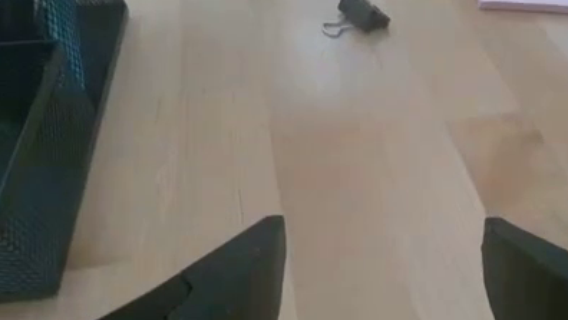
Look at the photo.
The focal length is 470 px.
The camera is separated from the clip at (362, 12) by 12 inches.
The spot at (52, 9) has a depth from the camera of 9 inches.
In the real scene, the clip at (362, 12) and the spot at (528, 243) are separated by 9 inches, point to point.
